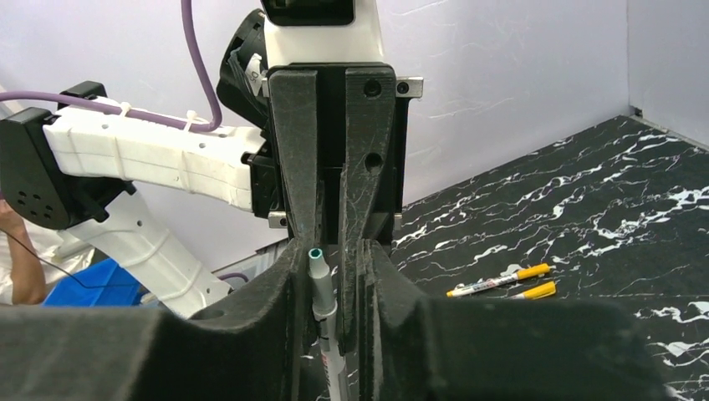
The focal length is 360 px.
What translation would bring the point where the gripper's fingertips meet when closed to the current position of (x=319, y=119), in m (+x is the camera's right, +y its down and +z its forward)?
(-0.008, -0.058, 0.023)

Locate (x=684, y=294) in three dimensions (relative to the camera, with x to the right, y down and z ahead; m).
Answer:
(0.366, 0.100, 0.398)

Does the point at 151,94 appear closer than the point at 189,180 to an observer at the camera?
No

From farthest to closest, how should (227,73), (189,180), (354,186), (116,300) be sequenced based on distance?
(116,300) → (189,180) → (227,73) → (354,186)

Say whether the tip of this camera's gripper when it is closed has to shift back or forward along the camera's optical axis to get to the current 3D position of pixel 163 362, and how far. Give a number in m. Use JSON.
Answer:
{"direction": "back", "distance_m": 0.111}

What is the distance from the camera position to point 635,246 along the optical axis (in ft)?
1.526

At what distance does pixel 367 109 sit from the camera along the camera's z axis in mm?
163

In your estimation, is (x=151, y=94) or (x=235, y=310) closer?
(x=235, y=310)

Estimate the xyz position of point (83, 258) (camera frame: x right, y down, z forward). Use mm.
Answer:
(-944, 189, 1246)

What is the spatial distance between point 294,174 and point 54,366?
0.137 metres

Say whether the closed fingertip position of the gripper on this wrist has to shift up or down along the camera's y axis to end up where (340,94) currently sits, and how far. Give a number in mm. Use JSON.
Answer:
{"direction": "up", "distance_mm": 70}

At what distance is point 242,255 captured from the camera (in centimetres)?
82.6

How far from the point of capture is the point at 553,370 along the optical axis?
31mm

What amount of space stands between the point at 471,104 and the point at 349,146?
0.586 meters

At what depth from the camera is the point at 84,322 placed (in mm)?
33

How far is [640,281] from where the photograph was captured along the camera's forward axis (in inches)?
16.90

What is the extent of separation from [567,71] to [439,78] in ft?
0.795

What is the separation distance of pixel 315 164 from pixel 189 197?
25.76 inches

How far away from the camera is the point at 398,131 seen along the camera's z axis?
0.189m

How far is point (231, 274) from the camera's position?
79.6 cm

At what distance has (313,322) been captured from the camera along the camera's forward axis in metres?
0.146

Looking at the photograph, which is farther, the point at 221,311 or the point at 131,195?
the point at 131,195

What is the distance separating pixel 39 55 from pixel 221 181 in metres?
0.523

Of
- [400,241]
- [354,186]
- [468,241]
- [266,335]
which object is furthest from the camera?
[400,241]

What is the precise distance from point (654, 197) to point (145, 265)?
2.227 feet

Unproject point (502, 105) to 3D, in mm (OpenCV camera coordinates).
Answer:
(282, -188, 688)

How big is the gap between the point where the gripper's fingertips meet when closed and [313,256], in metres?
0.012
